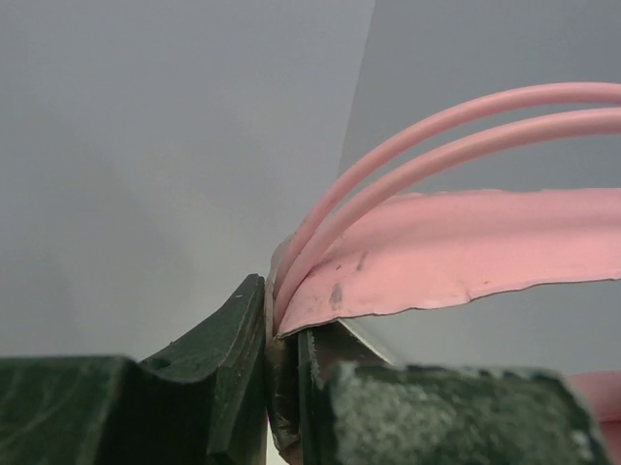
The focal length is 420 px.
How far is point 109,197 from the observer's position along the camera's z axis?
384 mm

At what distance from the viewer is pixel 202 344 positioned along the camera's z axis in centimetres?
8.5

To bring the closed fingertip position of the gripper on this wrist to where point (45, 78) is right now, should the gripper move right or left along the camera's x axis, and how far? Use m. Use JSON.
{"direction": "left", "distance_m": 0.178}

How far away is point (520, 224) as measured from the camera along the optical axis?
0.319 feet

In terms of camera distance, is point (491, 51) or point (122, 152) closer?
point (122, 152)

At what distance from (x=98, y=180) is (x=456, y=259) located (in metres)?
0.35

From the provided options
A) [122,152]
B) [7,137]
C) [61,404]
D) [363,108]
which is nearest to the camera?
[61,404]

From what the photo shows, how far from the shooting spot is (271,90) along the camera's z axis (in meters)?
0.46

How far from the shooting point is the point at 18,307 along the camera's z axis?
0.38 metres

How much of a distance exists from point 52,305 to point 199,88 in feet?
0.84

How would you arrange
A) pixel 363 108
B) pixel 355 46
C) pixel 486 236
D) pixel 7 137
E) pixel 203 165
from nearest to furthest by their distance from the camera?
pixel 486 236 → pixel 7 137 → pixel 203 165 → pixel 355 46 → pixel 363 108

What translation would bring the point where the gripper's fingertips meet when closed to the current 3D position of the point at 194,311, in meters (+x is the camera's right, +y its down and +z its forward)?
(-0.158, 0.096, 0.453)

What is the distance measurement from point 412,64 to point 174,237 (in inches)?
13.40

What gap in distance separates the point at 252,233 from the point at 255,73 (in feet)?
0.78

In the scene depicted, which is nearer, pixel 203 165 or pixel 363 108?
pixel 203 165

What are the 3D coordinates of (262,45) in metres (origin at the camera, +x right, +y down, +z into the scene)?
(-0.048, -0.185, 0.414)

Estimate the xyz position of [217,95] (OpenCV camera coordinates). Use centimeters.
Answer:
(-9.1, -13.5, 41.0)

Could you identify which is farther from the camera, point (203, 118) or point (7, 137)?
point (203, 118)

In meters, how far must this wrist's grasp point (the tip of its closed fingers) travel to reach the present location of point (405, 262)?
0.06

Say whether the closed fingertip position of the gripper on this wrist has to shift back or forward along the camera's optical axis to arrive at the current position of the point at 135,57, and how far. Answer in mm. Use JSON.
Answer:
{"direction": "forward", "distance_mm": 179}

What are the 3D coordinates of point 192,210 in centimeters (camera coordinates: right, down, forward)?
(-13.5, -2.5, 47.7)

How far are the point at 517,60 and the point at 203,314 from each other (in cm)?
50.7

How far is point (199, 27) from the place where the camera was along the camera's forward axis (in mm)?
354

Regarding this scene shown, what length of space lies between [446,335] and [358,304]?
61.3cm

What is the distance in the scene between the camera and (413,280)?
92 millimetres

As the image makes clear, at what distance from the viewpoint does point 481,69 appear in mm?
435

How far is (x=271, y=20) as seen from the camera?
15.92 inches
